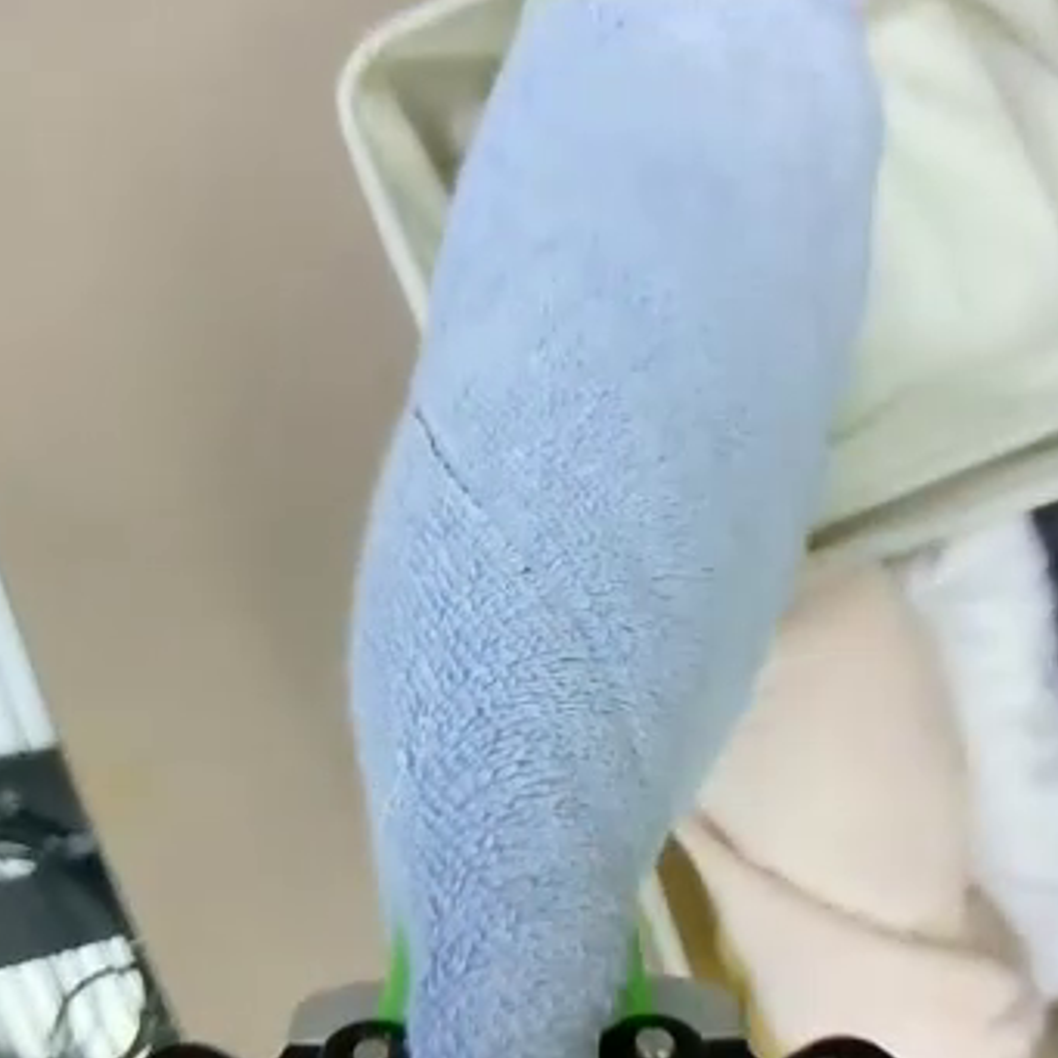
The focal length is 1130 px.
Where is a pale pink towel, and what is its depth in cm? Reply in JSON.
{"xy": [826, 839], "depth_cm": 31.8}
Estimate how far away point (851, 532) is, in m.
0.364
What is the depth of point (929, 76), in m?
0.454
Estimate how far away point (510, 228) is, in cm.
14.1
